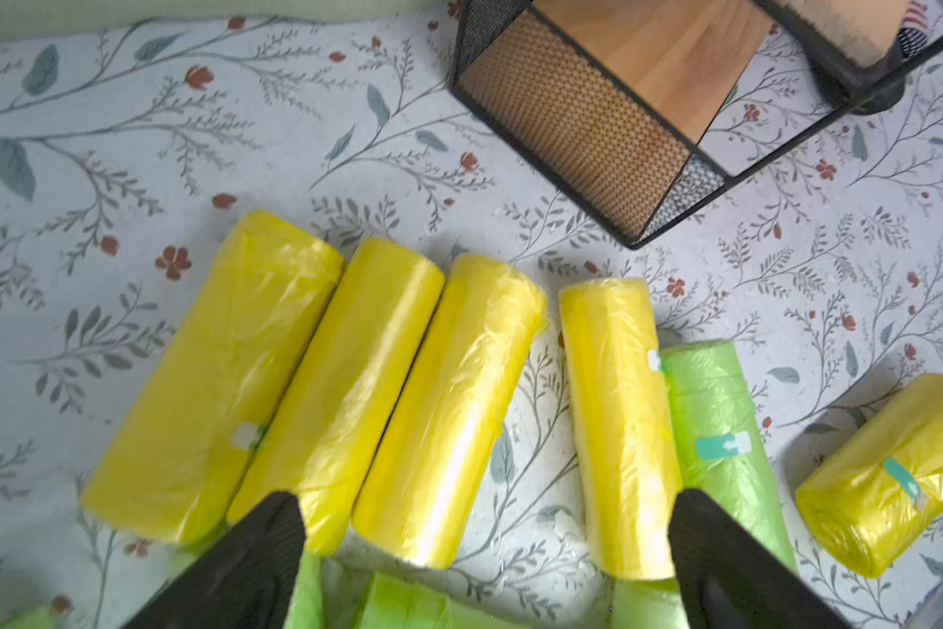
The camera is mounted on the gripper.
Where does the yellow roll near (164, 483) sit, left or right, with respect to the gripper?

Left.

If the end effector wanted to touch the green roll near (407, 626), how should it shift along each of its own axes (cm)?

3.7 cm left, 12.0 cm down, 3.7 cm forward.

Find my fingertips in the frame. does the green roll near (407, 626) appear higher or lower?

Lower.

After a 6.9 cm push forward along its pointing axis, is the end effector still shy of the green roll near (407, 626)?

No.

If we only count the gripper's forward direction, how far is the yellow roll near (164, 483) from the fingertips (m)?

0.056 m.

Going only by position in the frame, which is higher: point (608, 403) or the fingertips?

Point (608, 403).

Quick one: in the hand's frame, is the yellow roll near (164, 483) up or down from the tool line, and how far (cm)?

6.1 cm down.

